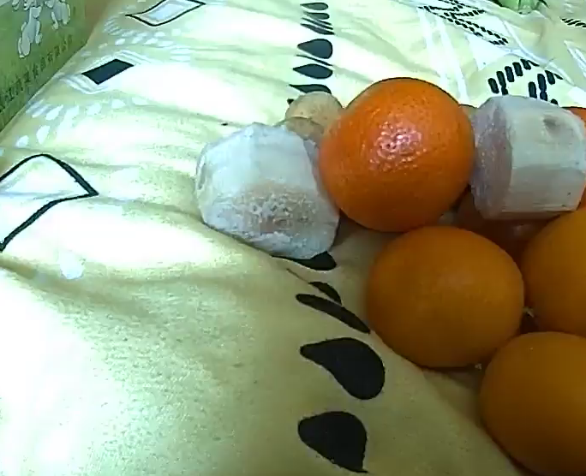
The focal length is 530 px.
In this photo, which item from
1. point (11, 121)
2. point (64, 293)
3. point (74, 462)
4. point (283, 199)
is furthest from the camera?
point (11, 121)

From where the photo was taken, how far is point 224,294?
0.117 meters

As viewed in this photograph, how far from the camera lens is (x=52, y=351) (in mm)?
96

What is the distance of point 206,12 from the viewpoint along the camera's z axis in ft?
0.953

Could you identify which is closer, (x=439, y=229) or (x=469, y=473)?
(x=469, y=473)

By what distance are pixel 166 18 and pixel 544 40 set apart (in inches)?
12.95

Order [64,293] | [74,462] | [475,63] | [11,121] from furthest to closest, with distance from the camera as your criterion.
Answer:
[475,63]
[11,121]
[64,293]
[74,462]

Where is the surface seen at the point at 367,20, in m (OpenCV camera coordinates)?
(0.050, -0.144, 0.322)

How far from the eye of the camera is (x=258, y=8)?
0.307 metres

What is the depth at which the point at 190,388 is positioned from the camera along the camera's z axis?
3.61 inches

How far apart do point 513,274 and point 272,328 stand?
5.9cm

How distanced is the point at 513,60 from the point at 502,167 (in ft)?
0.591

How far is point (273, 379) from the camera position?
96mm

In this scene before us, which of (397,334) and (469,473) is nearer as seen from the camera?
(469,473)

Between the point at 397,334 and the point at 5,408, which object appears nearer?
the point at 5,408

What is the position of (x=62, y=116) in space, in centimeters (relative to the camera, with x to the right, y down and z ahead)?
(-8.7, -5.1, 18.9)

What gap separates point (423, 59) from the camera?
28.7cm

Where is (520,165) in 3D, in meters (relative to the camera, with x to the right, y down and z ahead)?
(0.052, -0.019, 0.114)

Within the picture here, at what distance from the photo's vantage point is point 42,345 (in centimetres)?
9.7

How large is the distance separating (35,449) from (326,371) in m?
0.058

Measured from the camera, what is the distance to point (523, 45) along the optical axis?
396 mm

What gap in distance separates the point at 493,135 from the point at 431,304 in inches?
1.76

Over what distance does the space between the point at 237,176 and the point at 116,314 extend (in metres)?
0.050
